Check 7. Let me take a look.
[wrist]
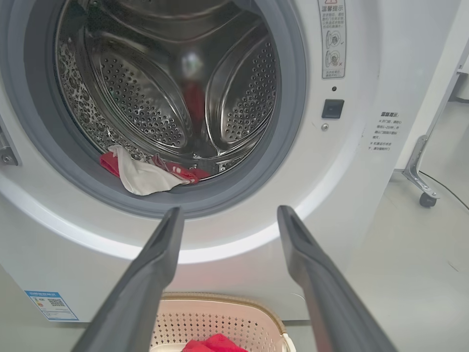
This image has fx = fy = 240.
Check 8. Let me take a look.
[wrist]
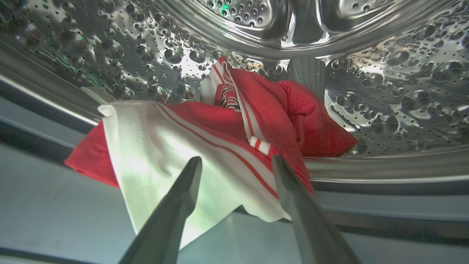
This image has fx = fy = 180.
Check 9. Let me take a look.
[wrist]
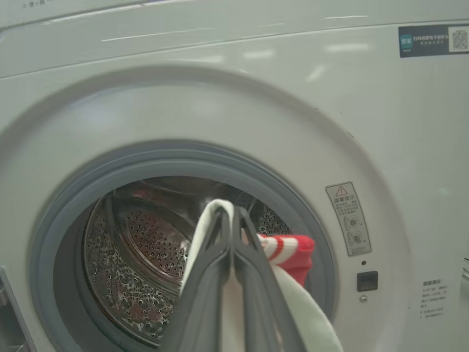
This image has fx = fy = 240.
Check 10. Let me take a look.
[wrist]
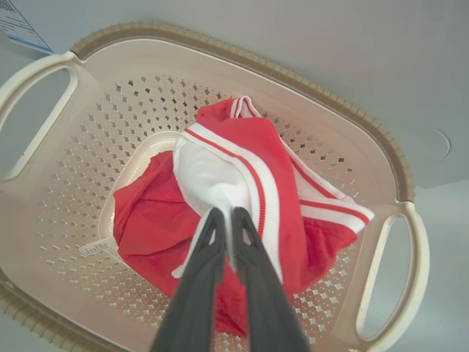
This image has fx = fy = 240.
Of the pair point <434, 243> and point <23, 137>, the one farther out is point <434, 243>.
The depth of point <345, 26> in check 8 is 27.7 centimetres.
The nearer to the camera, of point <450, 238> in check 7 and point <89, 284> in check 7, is point <89, 284> in check 7.
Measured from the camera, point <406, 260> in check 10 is 39.7 centimetres away.
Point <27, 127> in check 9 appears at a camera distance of 22.0 centimetres.
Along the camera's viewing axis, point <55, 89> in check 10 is 26.4 centimetres out.
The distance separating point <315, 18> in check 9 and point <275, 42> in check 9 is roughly 3.7 centimetres.
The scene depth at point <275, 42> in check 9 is 20.7 centimetres.
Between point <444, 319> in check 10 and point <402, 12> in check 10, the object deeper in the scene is point <444, 319> in check 10.
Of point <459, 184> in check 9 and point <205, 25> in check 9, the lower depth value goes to point <205, 25> in check 9.
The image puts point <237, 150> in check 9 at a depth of 23.7 centimetres.
